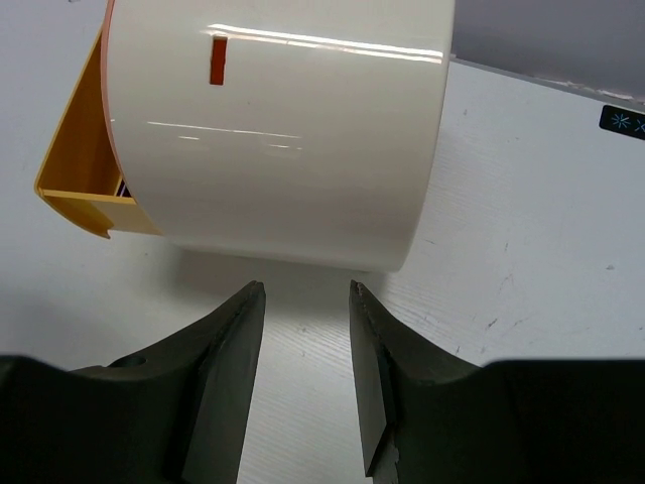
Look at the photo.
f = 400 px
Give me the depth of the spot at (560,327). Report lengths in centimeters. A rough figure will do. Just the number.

36

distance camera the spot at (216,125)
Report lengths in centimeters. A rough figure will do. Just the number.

20

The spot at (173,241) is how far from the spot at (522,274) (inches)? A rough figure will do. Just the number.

13

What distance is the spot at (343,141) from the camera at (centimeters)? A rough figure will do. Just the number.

19

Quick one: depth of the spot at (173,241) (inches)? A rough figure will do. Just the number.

11

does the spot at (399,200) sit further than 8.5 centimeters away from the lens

yes

